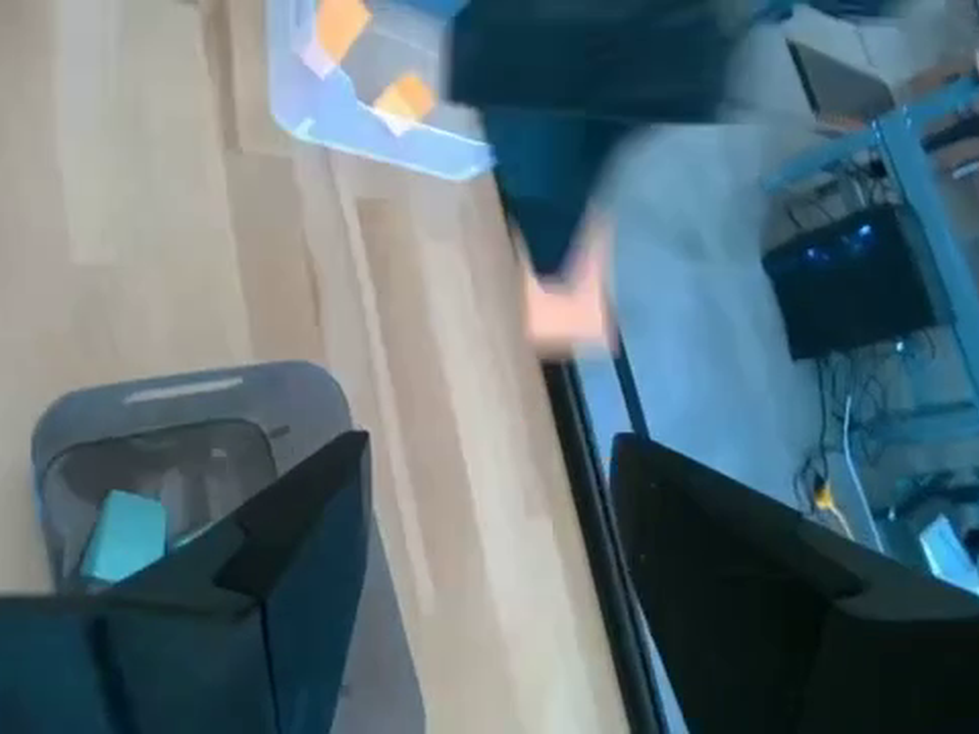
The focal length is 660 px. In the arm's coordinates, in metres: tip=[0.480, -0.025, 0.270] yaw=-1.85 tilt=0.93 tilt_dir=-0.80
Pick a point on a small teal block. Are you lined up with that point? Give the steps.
Small teal block: pixel (129, 537)
Spot straight below the gripper: (128, 589)
Offset right in the image ≈ -0.008 m
Offset up in the image ≈ 0.022 m
Image right, in the arm's axes = (cos(yaw), sin(yaw)) = (cos(-1.85), sin(-1.85)) = (-0.276, -0.961)
Image up, in the arm's axes = (-sin(yaw), cos(yaw)) = (0.961, -0.276)
Move = offset right × image right + offset up × image up = -0.008 × (-0.276, -0.961) + 0.022 × (0.961, -0.276) = (0.023, 0.002) m
Goal = tip + move = (0.480, -0.025) + (0.023, 0.002) = (0.503, -0.023) m
Distance to move = √(0.023² + 0.002²) = 0.023 m
Lined up (within 0.02 m)? 0.023 ≥ 0.02, so no
